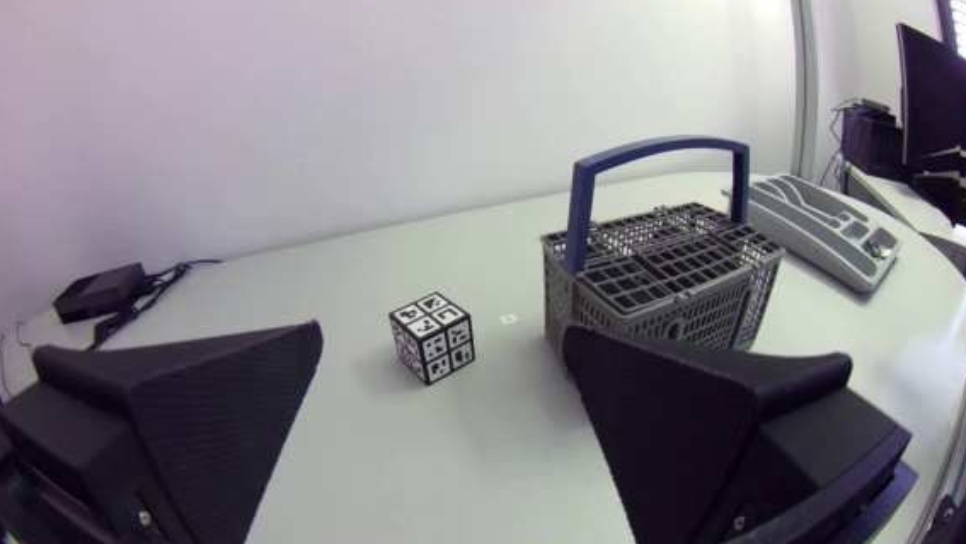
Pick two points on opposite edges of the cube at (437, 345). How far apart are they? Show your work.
Actual size ≈ 8.2 cm
Opposite edges: (415, 300), (451, 372)
Size in pixels = √((451 - 415)² + (372 - 300)²) = 80 px
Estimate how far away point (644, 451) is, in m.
0.063
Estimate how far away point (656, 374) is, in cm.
6.3
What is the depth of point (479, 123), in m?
0.745
